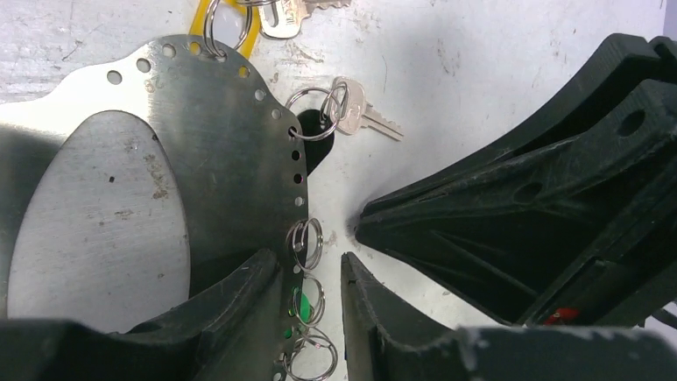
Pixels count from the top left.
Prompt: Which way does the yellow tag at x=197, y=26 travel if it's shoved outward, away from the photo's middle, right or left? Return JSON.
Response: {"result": "left"}

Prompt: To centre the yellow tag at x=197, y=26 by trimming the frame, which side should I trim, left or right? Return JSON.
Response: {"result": "right"}

